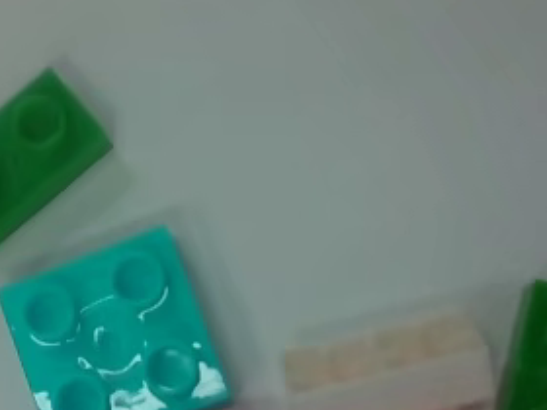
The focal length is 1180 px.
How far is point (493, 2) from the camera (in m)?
0.207
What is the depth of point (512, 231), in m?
0.201
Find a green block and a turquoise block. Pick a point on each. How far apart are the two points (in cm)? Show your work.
Green block: at (40, 139), depth ≈ 20.2 cm
Turquoise block: at (110, 332), depth ≈ 19.6 cm
Difference in the image plane ≈ 3.5 cm
Depth difference = 20.2 − 19.6 = 0.6 cm
Total distance = √(difference in the image plane² + depth difference²) = √(3.5² + 0.6²) = 3.6 cm
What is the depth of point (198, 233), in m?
0.206
